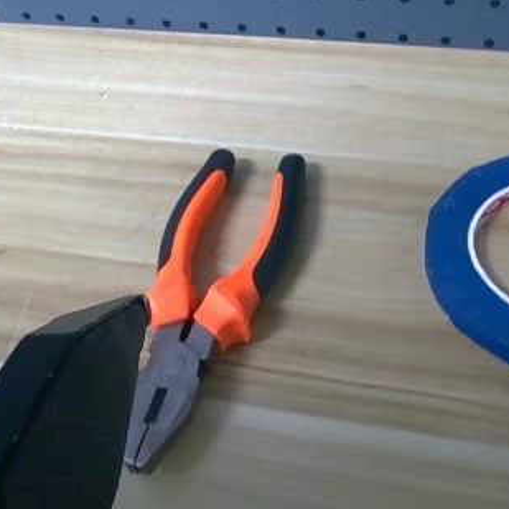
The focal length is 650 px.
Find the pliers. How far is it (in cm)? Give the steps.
Pixel: (193, 333)
Edges: (156, 284), (249, 329)
Size in the image = sqrt((249 - 156)**2 + (329 - 284)**2) = 103 px
Physical size ~ 3.9 cm
Distance = focal length * physical size / size in the image = 650 * 3.9 / 103 = 24.6 cm
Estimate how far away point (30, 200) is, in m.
0.293
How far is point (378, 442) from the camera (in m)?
0.211
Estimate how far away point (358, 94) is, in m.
0.328
